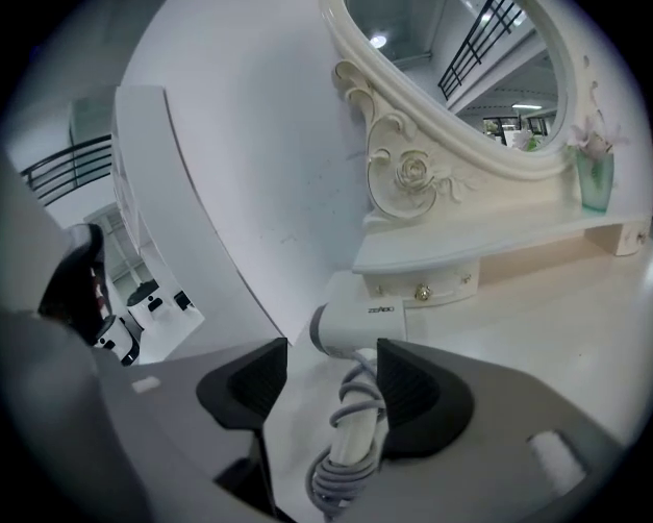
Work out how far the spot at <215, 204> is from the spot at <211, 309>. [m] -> 0.419 meters
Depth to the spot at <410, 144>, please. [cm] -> 19.8 centimeters
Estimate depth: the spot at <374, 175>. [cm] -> 24.7 centimeters
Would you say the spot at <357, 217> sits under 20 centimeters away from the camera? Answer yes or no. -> no
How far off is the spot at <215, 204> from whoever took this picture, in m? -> 0.523 meters
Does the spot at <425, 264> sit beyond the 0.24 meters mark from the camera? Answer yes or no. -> no
